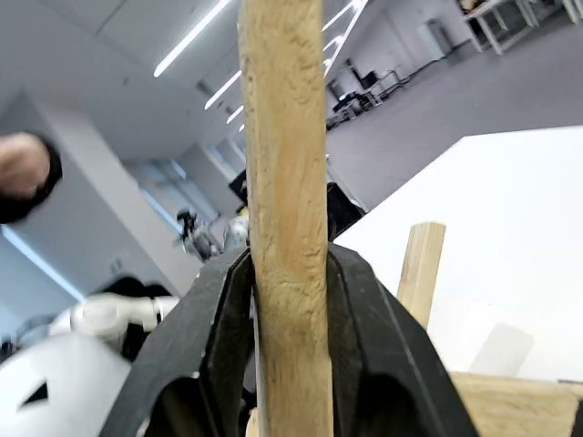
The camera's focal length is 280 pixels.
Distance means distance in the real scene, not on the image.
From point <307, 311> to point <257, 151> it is 2 inches.
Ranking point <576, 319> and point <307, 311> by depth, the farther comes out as point <576, 319>.
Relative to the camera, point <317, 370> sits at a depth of 3 inches.
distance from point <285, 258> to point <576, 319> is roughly 12 inches
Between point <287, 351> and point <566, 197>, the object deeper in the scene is point <566, 197>.
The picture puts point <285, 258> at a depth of 3 inches.
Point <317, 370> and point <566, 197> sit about 18 inches from each other.
